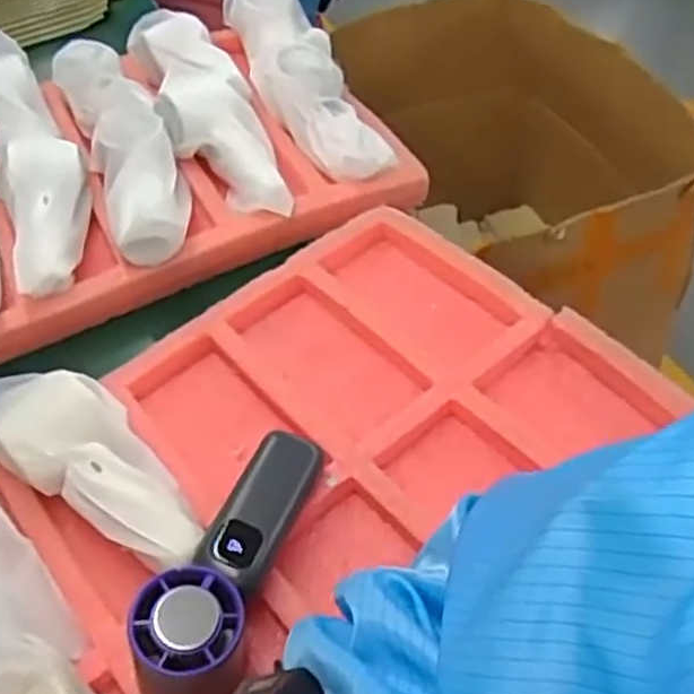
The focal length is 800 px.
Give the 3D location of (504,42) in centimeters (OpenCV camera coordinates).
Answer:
(24.9, -48.2, 126.4)

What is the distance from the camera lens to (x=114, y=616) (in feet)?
1.41

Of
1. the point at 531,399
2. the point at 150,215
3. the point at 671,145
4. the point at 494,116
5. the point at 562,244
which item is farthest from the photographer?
the point at 494,116

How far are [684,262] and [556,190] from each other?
1.586 feet

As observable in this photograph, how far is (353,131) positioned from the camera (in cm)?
65.0

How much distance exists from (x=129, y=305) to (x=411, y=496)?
0.27 metres

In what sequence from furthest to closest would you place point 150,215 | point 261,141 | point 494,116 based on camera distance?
1. point 494,116
2. point 261,141
3. point 150,215

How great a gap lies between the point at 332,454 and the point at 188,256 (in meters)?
0.21

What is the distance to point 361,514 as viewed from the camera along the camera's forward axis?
18.73 inches

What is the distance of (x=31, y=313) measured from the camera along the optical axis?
57.6 cm

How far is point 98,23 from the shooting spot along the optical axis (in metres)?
0.91

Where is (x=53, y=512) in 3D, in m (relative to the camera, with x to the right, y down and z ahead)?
(-0.171, 0.097, 0.469)

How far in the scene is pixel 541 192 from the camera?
1.48 m

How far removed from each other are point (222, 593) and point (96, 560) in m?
0.10

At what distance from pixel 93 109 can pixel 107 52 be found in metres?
0.06

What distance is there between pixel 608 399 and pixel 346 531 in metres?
0.19

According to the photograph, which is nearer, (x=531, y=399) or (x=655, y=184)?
(x=531, y=399)

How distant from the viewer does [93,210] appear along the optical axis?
65.2 cm

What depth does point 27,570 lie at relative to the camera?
0.43 meters

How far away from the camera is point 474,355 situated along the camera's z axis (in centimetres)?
53.0

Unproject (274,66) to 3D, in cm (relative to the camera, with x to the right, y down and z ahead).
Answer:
(-6.3, -24.3, 68.7)

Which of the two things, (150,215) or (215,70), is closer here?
(150,215)

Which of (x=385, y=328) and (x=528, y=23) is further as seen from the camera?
(x=528, y=23)
